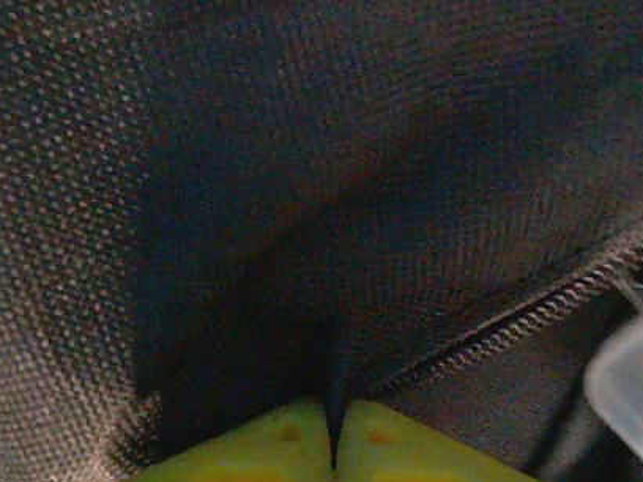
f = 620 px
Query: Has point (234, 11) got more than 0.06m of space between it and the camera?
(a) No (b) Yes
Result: b
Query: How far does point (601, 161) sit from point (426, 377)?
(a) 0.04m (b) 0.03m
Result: a
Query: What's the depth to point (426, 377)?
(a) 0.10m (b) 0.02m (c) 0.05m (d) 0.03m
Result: a
